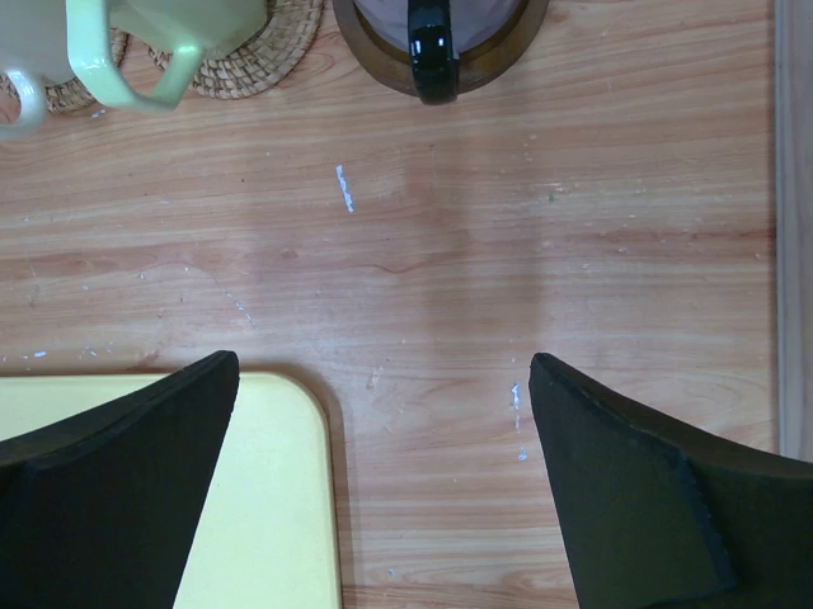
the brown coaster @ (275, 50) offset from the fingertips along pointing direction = 18.9 centimetres.
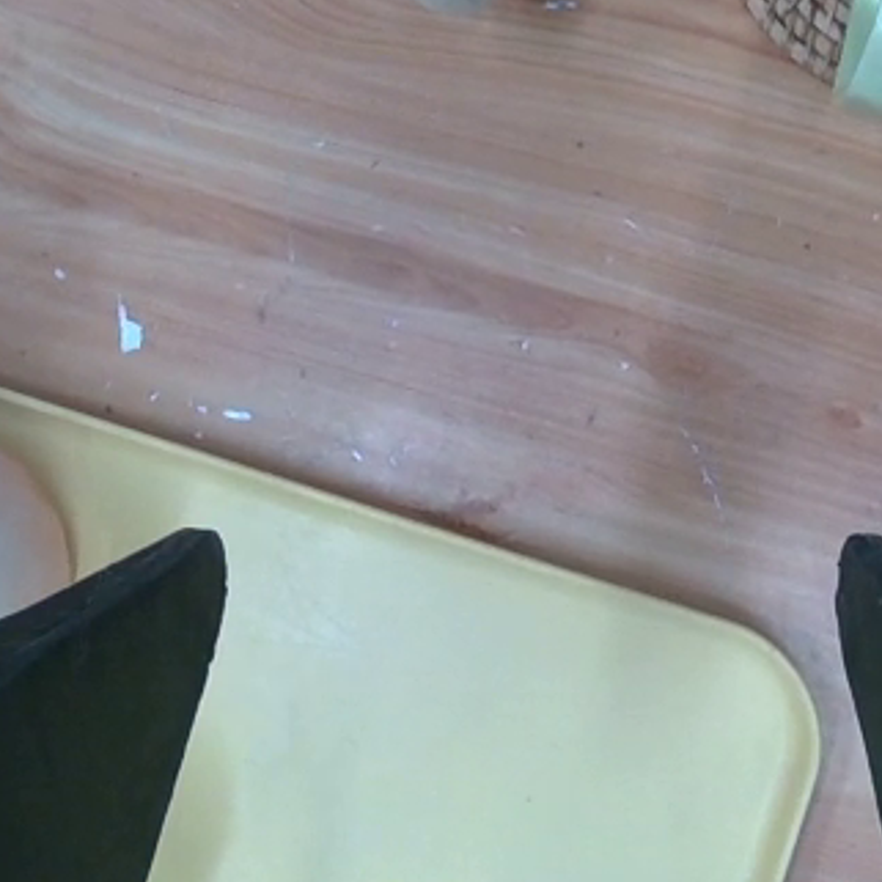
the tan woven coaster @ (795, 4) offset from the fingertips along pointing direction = 19.8 centimetres.
